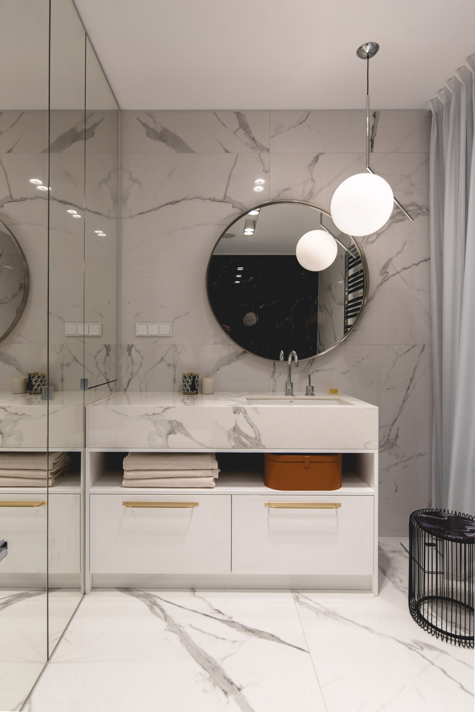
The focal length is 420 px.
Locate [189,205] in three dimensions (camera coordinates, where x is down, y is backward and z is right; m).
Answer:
(-0.84, -2.35, -0.27)

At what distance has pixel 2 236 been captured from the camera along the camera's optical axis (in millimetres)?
1026

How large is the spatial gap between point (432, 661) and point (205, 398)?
1352 millimetres

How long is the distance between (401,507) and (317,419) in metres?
1.00

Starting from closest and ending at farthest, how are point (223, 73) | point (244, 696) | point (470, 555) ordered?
point (244, 696) → point (470, 555) → point (223, 73)

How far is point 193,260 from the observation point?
2.36 m

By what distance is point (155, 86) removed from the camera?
215cm

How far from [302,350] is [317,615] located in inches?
49.4

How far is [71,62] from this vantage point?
5.29 ft

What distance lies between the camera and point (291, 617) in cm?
166

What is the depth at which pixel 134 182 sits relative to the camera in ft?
7.71

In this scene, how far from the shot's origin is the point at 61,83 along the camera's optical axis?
1.50 meters

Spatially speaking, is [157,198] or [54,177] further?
[157,198]

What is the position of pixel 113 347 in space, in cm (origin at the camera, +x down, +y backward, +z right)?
(-5, -226, -66)

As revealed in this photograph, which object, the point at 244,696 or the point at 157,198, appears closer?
the point at 244,696

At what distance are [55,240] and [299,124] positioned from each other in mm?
1589

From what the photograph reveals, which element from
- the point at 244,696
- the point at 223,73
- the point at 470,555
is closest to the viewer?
the point at 244,696

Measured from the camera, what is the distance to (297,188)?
2.35 metres

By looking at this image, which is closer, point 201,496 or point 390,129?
point 201,496

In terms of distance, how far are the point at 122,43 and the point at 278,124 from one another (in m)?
0.88

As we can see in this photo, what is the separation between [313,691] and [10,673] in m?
0.88

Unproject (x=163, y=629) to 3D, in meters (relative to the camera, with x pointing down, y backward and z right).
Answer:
(1.03, -1.59, -0.28)

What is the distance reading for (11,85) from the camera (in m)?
1.07
